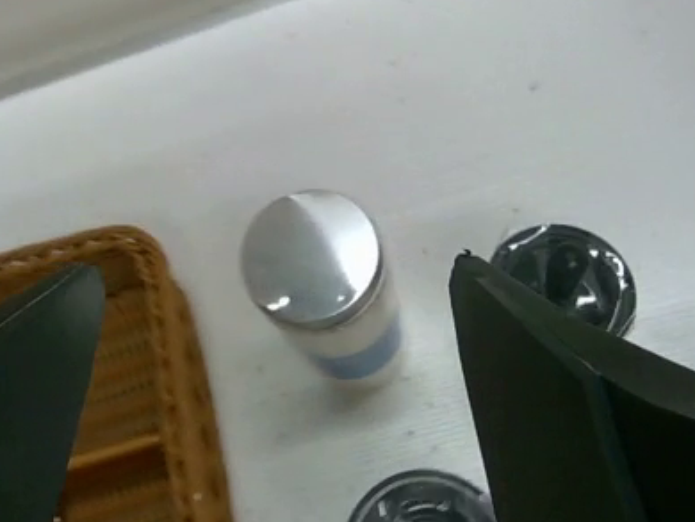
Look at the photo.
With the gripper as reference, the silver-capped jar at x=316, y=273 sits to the right.
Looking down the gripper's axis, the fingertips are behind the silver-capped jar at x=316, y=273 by 3 in.
